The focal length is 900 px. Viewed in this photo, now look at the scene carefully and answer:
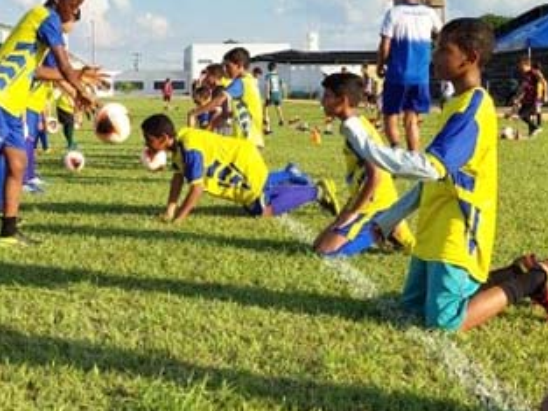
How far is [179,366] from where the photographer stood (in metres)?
3.83

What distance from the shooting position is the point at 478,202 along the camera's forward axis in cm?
458

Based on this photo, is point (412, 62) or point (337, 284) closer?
point (337, 284)

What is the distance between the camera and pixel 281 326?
449 centimetres

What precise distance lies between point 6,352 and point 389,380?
1.66 m

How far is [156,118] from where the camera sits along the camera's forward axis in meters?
7.90

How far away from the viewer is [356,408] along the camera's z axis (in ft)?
11.2

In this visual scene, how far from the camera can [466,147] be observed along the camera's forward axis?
438cm

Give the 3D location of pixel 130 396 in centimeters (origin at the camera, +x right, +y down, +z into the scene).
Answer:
(-56, 73, 349)

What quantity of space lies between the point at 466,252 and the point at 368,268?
1.47 meters

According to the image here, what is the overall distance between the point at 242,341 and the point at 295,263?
1.85 meters

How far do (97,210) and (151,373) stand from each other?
4815mm

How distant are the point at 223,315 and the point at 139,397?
4.02 feet

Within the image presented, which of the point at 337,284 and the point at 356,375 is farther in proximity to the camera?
the point at 337,284

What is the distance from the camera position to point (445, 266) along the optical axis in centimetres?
440

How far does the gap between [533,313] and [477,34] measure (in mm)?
1475

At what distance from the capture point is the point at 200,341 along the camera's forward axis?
4169 millimetres

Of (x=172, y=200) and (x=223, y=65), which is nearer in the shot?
(x=172, y=200)

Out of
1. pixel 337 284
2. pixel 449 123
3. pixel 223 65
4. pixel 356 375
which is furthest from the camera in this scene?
pixel 223 65

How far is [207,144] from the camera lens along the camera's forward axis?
7.65 metres

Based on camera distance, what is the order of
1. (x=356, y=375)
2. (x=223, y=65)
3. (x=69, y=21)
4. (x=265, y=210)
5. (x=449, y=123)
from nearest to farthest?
1. (x=356, y=375)
2. (x=449, y=123)
3. (x=69, y=21)
4. (x=265, y=210)
5. (x=223, y=65)

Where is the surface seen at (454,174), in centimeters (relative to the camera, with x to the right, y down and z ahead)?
(88, -16, 449)

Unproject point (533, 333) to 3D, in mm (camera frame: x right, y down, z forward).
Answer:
(1228, 601, 4466)
